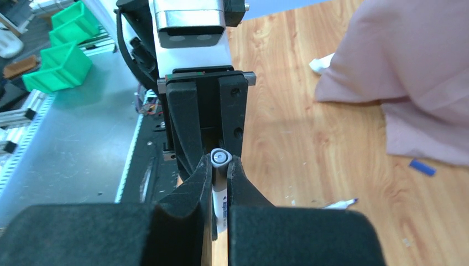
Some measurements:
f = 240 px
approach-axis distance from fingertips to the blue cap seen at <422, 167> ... 0.103 metres
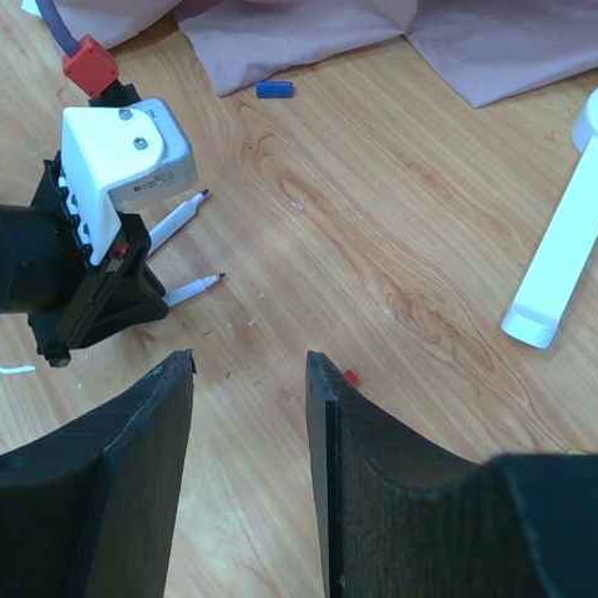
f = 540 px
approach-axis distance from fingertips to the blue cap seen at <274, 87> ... 0.336 metres
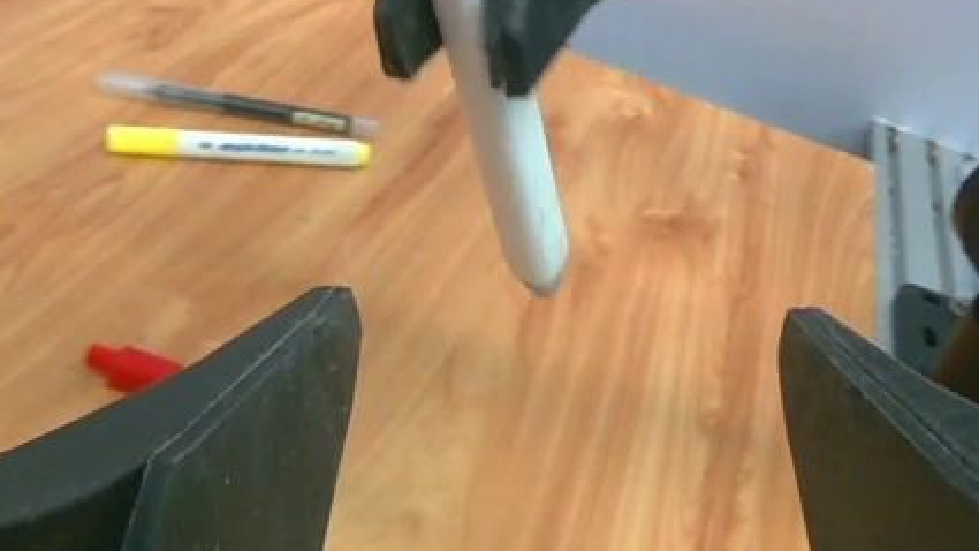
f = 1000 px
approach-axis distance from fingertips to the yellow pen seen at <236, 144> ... 0.244 metres
